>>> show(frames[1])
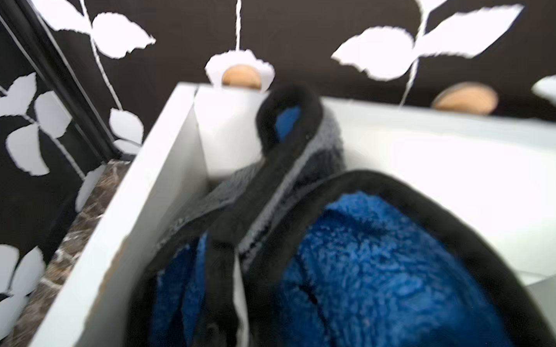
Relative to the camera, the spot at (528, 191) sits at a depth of 120 mm.
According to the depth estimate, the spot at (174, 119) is 99 mm from the camera.
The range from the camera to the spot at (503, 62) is 324 mm.
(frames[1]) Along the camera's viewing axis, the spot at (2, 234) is 334 mm out.
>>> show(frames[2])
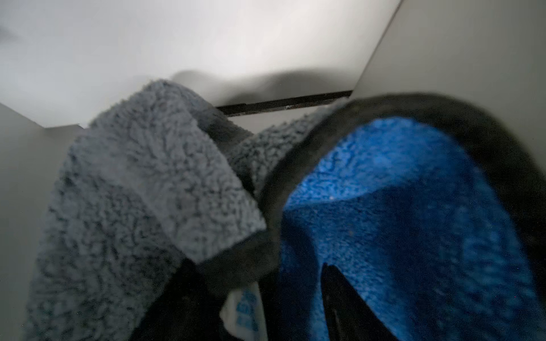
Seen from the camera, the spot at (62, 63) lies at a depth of 82 mm.
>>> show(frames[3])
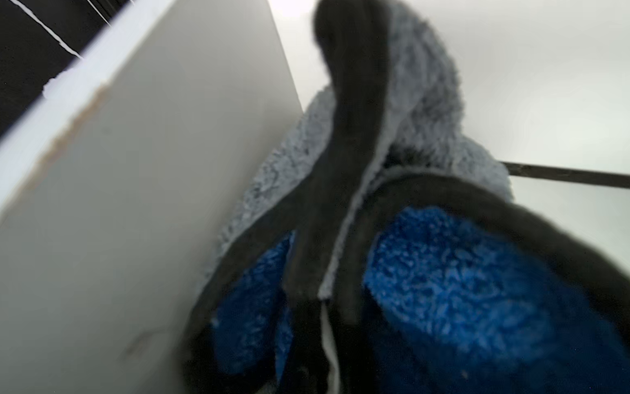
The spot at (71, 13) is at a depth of 330 mm.
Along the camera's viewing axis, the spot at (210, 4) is 63 mm out.
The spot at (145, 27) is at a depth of 53 mm.
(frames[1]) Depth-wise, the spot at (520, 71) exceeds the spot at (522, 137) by 223 mm.
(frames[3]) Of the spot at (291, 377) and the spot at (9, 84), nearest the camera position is the spot at (291, 377).
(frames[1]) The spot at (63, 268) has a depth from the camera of 391 mm.
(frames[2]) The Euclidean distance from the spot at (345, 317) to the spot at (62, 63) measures 151 mm.
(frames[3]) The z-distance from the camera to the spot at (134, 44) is 52 mm.
